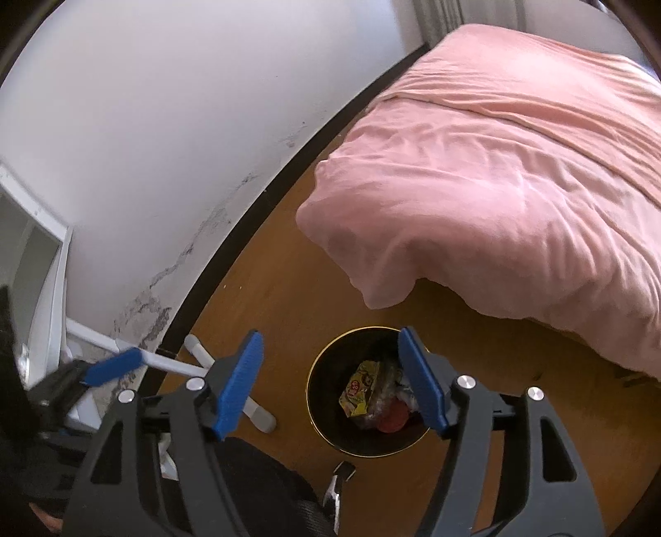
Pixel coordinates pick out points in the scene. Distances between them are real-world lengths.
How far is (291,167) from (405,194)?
34.75 inches

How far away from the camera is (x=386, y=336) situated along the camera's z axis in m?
0.455

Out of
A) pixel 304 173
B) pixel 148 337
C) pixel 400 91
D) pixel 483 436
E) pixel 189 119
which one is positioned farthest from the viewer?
pixel 304 173

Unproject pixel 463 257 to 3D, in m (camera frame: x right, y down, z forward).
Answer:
(0.156, -0.016, 0.270)

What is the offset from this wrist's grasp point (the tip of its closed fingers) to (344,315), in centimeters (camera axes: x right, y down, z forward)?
(3.7, 9.2, 60.3)

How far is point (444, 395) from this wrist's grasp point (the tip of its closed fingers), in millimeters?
69

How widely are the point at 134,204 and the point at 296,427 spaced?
831 millimetres

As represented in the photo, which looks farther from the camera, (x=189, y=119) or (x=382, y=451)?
(x=189, y=119)

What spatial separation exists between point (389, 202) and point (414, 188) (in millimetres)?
39

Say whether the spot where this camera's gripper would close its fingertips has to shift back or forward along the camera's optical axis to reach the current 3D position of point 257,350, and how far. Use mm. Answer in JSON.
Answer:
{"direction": "back", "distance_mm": 22}

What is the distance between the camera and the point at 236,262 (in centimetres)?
99.0

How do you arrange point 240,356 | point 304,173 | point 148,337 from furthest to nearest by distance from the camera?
point 304,173 → point 148,337 → point 240,356

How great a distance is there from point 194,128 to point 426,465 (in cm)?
120.0

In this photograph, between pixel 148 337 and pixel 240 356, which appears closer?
pixel 240 356

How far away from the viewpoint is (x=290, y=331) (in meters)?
0.768

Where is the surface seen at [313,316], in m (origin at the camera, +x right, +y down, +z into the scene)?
(-0.054, 0.137, 0.766)

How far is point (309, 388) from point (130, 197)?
2.437 ft

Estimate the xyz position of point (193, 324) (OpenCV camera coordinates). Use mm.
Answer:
(-565, 219, 914)

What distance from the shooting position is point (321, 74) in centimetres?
96.2

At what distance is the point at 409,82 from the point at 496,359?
74.0 cm

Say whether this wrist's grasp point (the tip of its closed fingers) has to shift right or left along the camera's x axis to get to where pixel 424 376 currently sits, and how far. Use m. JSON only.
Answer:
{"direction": "right", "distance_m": 0.033}

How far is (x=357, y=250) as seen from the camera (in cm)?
37.4

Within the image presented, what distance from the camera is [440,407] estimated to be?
6.8 centimetres

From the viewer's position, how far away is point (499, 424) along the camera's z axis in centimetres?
6.2

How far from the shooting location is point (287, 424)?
0.627 meters

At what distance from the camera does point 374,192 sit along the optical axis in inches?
12.93

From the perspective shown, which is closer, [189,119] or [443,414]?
[443,414]
